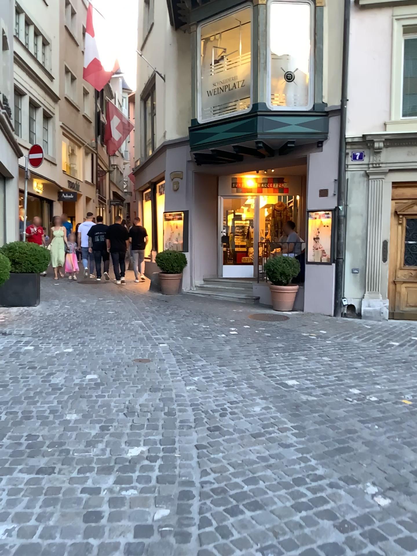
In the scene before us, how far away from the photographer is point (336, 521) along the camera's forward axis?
213 cm

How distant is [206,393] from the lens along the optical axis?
390 cm

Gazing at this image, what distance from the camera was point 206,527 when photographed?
81.5 inches

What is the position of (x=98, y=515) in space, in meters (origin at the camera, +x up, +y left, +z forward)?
(-1.13, 0.51, 2.14)

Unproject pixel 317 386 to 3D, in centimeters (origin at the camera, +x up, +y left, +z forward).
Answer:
(-103, -99, 416)

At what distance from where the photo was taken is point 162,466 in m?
2.61

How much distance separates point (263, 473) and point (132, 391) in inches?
65.3

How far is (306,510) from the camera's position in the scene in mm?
2207

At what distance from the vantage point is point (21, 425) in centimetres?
312

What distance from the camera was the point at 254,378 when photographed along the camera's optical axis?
14.4 ft

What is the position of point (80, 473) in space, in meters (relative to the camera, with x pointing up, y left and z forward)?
(-1.09, 0.69, 2.51)

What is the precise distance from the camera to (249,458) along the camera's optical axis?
2723 millimetres

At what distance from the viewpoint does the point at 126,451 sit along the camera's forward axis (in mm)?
2793

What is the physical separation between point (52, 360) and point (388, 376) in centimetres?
336

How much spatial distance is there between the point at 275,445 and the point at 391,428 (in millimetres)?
925
